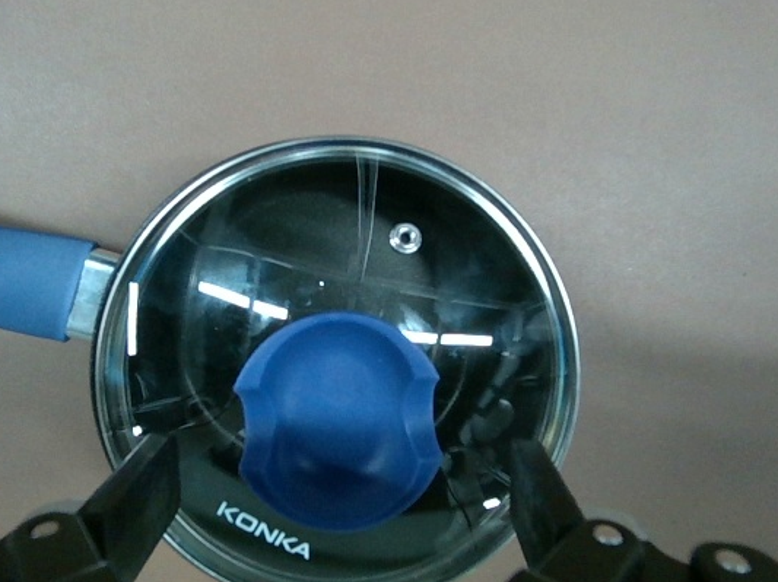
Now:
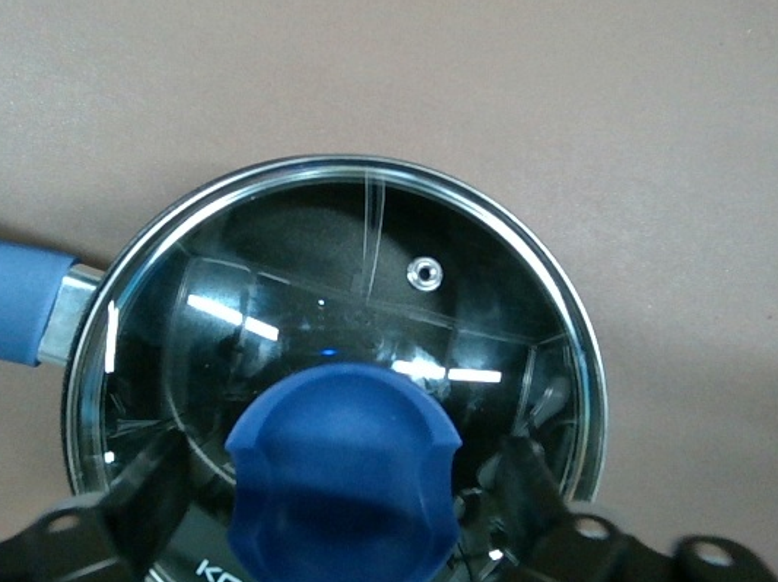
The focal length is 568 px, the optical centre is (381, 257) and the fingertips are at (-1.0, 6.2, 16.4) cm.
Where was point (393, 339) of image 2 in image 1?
[385, 307]
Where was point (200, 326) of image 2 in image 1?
[212, 309]
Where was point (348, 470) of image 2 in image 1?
[343, 407]
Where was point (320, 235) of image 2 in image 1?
[316, 217]
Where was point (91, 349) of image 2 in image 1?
[113, 323]
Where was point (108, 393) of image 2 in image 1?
[132, 372]
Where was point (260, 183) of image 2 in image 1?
[257, 165]
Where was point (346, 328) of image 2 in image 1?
[344, 302]
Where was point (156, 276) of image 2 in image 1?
[169, 254]
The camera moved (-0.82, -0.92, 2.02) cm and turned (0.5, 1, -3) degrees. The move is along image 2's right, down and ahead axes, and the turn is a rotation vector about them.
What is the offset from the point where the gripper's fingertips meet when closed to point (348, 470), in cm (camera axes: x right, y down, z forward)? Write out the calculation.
In image 1: (343, 407)
Lens distortion: small
Corrected for the turn = (343, 407) rotated by (-0.5, -1, 3) degrees = (325, 410)
Disparity in y = 410 - 470 = -60 px
Pixels from centre = 410 - 257 = 153 px
Depth = (focal length * move down - pixels from centre * move ahead) / disparity = (568 * (-0.92) - 153 * 2.02) / (-60) = (-522.56 - 309.06) / (-60) = -831.62 / (-60) = 13.9 cm
Right of the camera = (x - centre x) * depth / focal length = (348 - 381) * 13.9 / 568 = -0.8 cm
Down from the camera = (y - centre y) * depth / focal length = (470 - 257) * 13.9 / 568 = 5.2 cm
From the fingertips = (right, down, depth) - fingertips = (-0.8, 5.2, 13.9) - (-1.0, 6.2, 16.4) = (0.2, -1.0, -2.5) cm
Between the fingers? maybe
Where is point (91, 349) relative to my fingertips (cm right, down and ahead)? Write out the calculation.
In image 1: (113, 323)
Lens distortion: small
Corrected for the turn = (113, 323) rotated by (-0.5, -1, 3) degrees = (97, 314)
Disparity in y = 314 - 349 = -35 px
Pixels from centre = 314 - 257 = 57 px
Depth = (focal length * move down - pixels from centre * move ahead) / disparity = (568 * (-0.92) - 57 * 2.02) / (-35) = (-522.56 - 115.14) / (-35) = -637.7 / (-35) = 18.2 cm
Right of the camera = (x - centre x) * depth / focal length = (91 - 381) * 18.2 / 568 = -9.3 cm
Down from the camera = (y - centre y) * depth / focal length = (349 - 257) * 18.2 / 568 = 2.9 cm
From the fingertips = (right, down, depth) - fingertips = (-9.3, 2.9, 18.2) - (-1.0, 6.2, 16.4) = (-8.3, -3.3, 1.8) cm
Between the fingers? no
